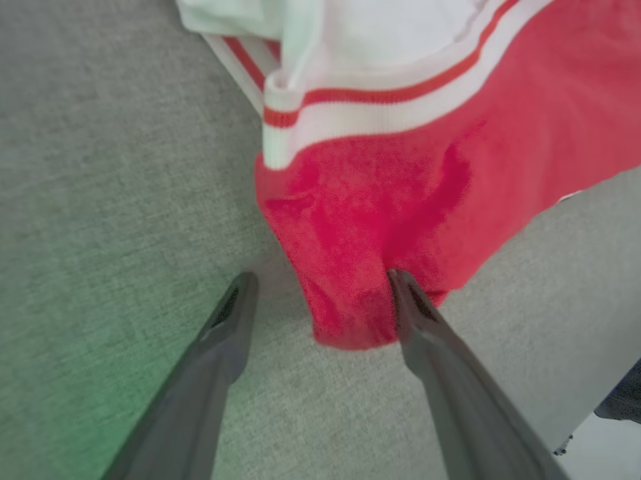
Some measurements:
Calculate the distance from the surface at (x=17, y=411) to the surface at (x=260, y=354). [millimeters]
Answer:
79 millimeters
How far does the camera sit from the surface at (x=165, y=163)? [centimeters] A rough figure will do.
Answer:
11 centimeters
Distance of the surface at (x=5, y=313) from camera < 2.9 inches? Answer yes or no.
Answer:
no
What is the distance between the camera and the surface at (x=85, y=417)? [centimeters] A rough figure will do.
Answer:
11 centimeters
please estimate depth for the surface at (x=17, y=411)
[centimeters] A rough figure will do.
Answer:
10 centimeters
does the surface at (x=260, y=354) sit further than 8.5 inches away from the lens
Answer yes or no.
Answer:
no
